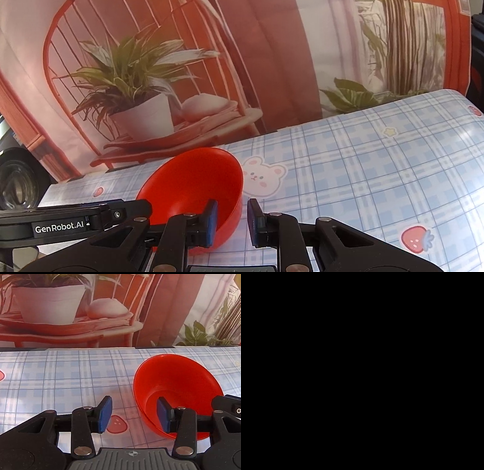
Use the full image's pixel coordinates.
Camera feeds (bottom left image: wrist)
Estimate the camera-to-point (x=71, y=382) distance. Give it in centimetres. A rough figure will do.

23 centimeters, roughly.

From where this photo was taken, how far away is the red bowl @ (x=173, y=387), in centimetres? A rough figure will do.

Maybe 23 centimeters.

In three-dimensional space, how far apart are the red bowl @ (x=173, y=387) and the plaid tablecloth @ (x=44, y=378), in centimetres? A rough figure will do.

18 centimeters or so.

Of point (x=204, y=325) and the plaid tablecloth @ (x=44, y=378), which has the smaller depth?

The plaid tablecloth @ (x=44, y=378), it seems.

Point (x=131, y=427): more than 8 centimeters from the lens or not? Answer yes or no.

Yes

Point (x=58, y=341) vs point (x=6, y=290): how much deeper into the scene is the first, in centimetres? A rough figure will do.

By about 12 centimeters.

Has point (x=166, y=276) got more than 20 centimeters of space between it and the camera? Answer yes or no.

Yes

